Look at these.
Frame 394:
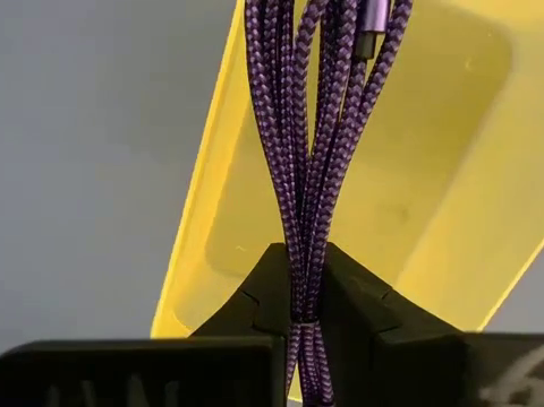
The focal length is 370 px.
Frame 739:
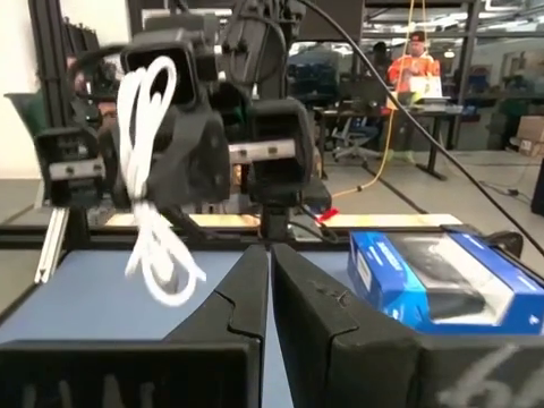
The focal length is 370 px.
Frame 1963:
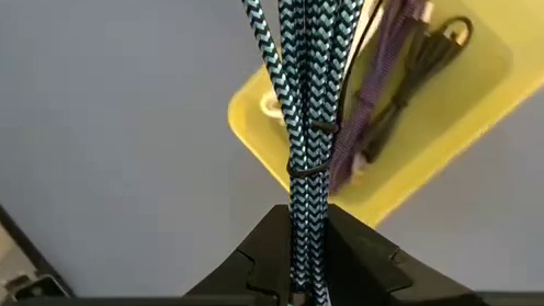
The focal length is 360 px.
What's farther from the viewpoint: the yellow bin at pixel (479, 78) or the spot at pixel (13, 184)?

the spot at pixel (13, 184)

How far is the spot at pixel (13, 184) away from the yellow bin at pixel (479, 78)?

approximately 47.1cm

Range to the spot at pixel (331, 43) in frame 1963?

approximately 7.7cm

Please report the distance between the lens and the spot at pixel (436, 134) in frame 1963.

approximately 26.9cm

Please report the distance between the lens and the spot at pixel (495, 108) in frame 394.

approximately 17.2cm

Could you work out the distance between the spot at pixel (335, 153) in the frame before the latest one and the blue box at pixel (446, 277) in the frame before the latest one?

approximately 359.0cm

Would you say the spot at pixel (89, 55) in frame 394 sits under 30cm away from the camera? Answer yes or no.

yes

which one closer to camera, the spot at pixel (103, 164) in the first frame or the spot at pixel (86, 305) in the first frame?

the spot at pixel (103, 164) in the first frame

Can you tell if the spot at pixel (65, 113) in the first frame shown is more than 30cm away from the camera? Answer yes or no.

no

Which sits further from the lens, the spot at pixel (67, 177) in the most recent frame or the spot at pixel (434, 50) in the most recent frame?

the spot at pixel (67, 177) in the most recent frame

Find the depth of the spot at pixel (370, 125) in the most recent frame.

approximately 26.9cm

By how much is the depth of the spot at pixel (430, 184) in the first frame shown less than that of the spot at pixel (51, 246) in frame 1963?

20.3cm

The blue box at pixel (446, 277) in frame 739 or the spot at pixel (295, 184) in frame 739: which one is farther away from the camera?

the blue box at pixel (446, 277) in frame 739

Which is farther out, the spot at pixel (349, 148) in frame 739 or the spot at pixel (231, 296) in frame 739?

the spot at pixel (349, 148) in frame 739

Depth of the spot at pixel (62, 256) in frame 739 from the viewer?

approximately 61.1cm

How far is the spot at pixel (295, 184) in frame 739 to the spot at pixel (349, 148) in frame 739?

approximately 380.7cm

